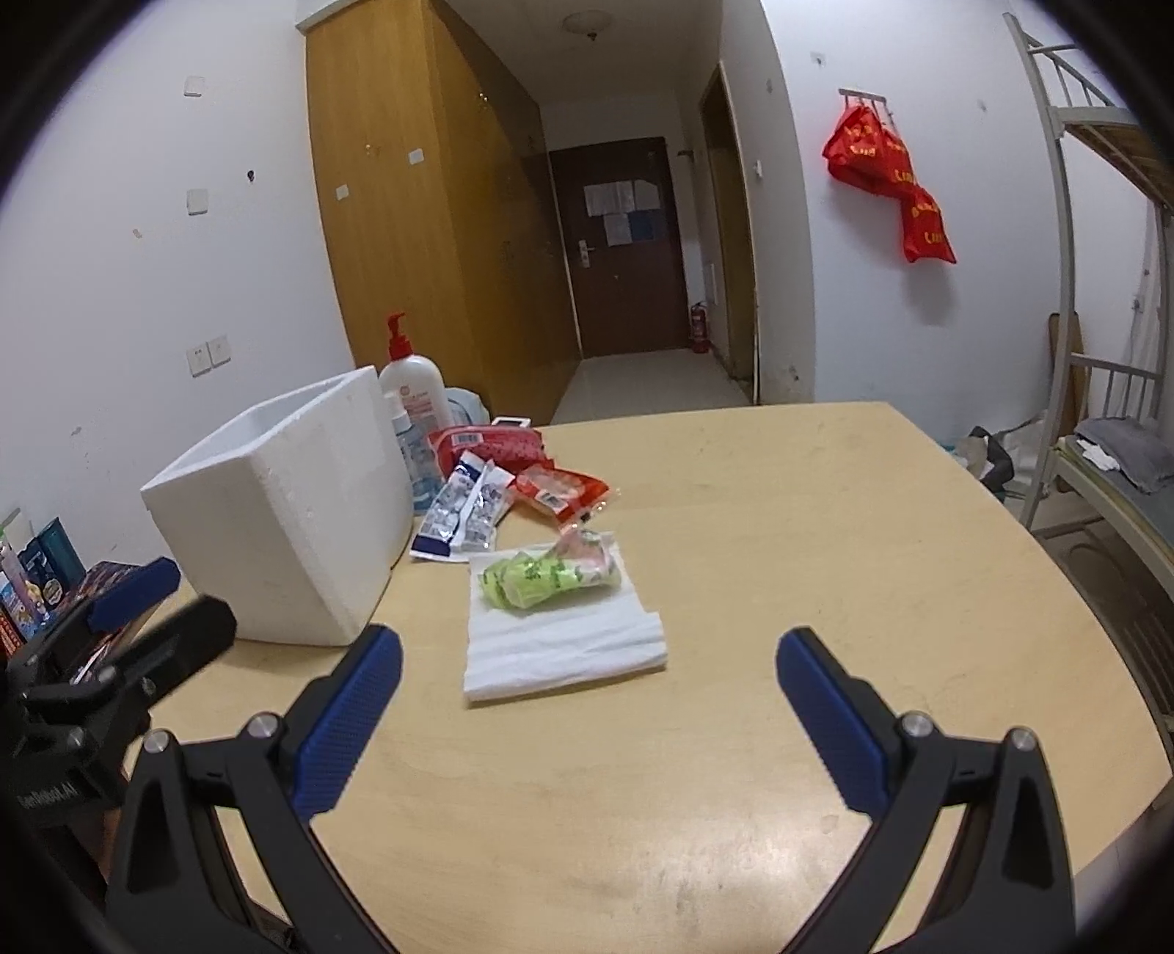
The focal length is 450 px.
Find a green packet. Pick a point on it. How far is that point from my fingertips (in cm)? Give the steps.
Where the fingertips would meet: at (591, 623), depth: about 12.9 cm
Green packet: at (523, 581), depth: about 28.9 cm
Forward = object depth - fingertip depth = 28.9 - 12.9 = 16.0 cm
Right of the fingertips: about -4.3 cm
Down from the fingertips: about 1.7 cm
Total distance = sqrt(forward^2 + right^2 + down^2) = sqrt(16.0^2 + (-4.3)^2 + 1.7^2) = 16.7 cm
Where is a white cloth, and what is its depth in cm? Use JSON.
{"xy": [593, 634], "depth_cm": 25.0}
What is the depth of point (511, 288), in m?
2.13
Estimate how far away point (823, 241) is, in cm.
120.8
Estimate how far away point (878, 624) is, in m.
0.23
